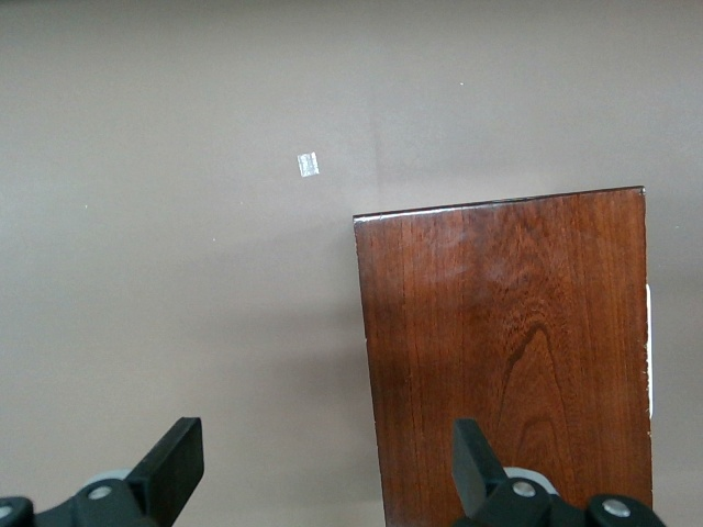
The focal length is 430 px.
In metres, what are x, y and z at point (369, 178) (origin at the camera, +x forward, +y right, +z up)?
(0.577, 0.020, 0.122)

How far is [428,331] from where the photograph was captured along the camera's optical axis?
1.264 ft

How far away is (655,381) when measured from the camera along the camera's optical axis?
600 mm

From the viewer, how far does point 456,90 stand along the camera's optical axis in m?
0.56

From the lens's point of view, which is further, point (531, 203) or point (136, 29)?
point (136, 29)

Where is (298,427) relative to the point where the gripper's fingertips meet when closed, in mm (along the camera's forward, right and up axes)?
(455, -72, -170)

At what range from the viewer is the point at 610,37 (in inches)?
21.72

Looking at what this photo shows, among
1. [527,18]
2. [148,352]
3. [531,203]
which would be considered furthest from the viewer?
[148,352]

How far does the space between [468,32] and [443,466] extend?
20.62 inches

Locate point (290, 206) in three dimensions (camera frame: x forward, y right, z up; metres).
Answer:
(0.583, -0.088, 0.084)

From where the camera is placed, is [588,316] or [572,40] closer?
[588,316]

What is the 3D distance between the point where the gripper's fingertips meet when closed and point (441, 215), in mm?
251

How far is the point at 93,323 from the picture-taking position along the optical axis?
0.61 meters

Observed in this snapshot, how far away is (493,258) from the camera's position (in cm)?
37.7

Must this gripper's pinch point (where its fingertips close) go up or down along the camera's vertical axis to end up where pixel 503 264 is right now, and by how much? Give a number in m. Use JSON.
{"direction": "up", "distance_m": 0.066}

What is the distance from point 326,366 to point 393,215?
0.31m

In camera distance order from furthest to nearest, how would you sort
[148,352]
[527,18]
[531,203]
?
[148,352], [527,18], [531,203]

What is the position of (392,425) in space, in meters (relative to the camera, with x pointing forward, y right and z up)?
(0.396, 0.035, -0.147)

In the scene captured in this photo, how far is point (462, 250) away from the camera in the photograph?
0.38m

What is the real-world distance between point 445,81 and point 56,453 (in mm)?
774

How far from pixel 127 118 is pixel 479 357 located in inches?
21.33

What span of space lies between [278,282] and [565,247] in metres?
0.37

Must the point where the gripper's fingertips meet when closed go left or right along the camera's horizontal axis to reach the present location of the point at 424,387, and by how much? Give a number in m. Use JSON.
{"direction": "right", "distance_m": 0.074}

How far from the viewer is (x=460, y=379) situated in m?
0.39

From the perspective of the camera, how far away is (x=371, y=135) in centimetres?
57.1

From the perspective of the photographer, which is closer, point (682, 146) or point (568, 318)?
point (568, 318)

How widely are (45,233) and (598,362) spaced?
702mm
